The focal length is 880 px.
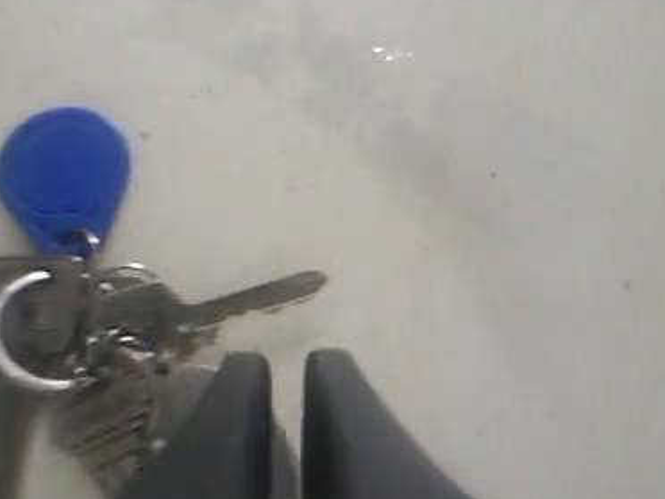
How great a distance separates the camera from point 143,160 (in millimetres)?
210

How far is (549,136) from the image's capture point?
0.212 metres

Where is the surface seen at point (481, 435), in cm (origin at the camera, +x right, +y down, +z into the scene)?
(3.2, 4.0, 19.2)

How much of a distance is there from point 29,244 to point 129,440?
53 millimetres

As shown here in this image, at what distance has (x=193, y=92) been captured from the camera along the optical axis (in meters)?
0.216

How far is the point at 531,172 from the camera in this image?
209 millimetres

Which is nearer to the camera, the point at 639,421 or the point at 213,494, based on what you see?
the point at 213,494

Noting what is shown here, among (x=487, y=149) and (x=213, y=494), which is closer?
(x=213, y=494)

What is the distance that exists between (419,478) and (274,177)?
0.134m

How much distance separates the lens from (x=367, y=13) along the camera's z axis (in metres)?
0.222

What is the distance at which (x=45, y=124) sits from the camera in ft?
0.664

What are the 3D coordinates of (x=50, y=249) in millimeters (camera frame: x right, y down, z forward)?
(-64, 0, 199)

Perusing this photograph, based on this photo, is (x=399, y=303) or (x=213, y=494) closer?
(x=213, y=494)

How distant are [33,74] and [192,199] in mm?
54

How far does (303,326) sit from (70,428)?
0.055 m

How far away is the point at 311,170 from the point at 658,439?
95mm

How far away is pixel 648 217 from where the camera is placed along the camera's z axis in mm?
206

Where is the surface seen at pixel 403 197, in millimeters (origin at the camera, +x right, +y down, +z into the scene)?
(17, -12, 207)

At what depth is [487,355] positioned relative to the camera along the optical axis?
0.646 feet

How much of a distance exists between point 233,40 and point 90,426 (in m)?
0.100

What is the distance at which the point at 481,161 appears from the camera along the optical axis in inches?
8.28
